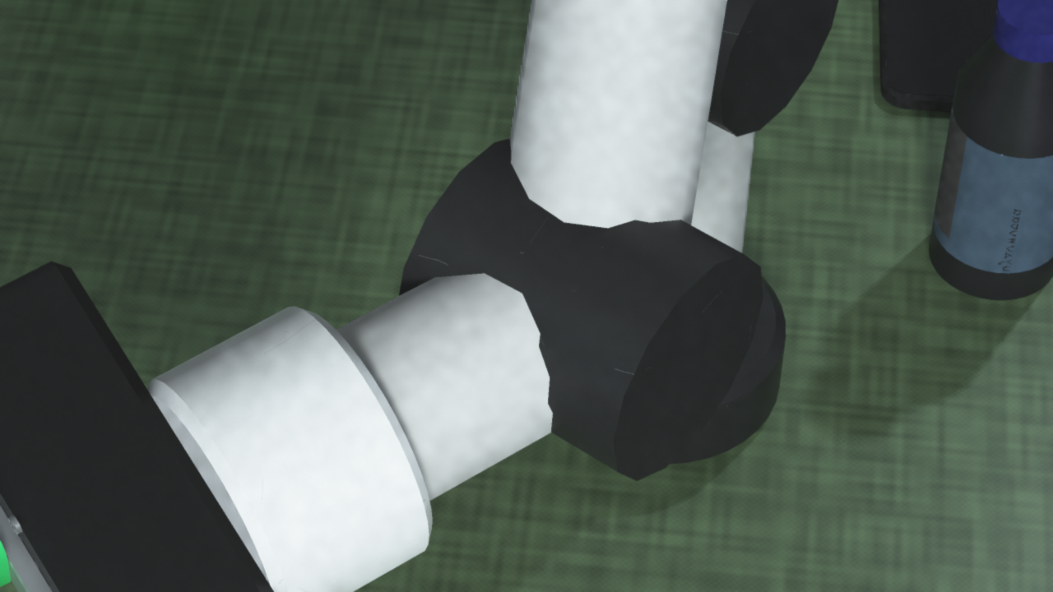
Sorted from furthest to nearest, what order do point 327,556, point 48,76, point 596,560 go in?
point 48,76 → point 596,560 → point 327,556

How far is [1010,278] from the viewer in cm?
113.0

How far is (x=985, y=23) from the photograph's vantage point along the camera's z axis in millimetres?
1240

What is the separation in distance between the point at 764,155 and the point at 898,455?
0.164 m

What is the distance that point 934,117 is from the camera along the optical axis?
47.66 inches

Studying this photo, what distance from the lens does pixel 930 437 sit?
3.569ft

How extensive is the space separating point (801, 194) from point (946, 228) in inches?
2.80

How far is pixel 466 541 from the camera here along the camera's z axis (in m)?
1.049

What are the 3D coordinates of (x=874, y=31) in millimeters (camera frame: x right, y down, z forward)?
(147, -111, 1248)

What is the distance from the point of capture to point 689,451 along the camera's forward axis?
42.02 inches

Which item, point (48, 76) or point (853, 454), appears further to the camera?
point (48, 76)

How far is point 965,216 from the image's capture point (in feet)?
3.660

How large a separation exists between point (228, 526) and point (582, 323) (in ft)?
0.349

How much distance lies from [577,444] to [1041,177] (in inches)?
13.98

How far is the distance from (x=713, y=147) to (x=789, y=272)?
0.551 ft

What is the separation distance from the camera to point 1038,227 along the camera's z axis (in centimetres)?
111.2

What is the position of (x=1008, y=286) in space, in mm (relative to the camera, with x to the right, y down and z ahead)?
(185, -4, 1133)

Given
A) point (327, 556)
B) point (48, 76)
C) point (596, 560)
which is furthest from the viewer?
point (48, 76)

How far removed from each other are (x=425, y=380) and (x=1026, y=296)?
0.428 metres

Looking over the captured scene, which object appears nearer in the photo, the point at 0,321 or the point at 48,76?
the point at 0,321

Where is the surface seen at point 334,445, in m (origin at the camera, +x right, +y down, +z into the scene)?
(-0.049, 0.038, 0.752)

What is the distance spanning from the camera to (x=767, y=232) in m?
1.162

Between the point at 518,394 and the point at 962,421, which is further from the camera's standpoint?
the point at 962,421
